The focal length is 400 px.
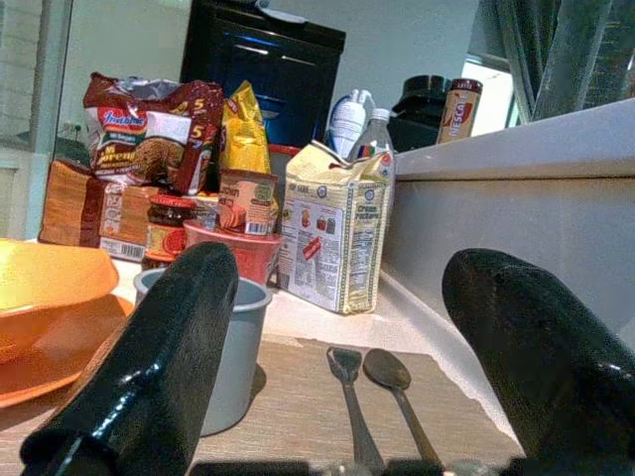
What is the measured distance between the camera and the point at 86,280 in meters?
0.280

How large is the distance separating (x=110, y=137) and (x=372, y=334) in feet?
1.436

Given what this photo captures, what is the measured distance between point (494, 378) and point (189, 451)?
63 millimetres

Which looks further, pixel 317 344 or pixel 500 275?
pixel 317 344

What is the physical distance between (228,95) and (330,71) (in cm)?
19.4

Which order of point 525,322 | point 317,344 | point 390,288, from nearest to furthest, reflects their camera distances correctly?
point 525,322 < point 317,344 < point 390,288

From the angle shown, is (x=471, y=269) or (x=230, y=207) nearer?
(x=471, y=269)

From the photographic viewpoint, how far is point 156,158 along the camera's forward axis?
554mm

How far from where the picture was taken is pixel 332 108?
77.7cm

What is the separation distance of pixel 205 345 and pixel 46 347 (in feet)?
0.817

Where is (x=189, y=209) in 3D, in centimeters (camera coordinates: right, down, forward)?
(-16.9, -3.1, 52.6)

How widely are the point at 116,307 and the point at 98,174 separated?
285 millimetres

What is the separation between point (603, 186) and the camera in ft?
0.877

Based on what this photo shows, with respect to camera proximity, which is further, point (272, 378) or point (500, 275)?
point (272, 378)

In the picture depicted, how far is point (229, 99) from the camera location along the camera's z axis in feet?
1.902

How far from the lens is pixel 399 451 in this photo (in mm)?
247

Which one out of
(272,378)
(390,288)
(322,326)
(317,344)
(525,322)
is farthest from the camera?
(390,288)

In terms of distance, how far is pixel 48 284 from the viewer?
0.904 feet

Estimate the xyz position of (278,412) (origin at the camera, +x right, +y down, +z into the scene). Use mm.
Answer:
(-26, 117, 265)

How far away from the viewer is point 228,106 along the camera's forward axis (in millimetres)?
581

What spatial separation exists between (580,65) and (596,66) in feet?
0.063

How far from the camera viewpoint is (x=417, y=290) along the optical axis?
0.545 m

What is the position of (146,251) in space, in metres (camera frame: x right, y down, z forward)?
(-0.223, 0.023, 0.523)
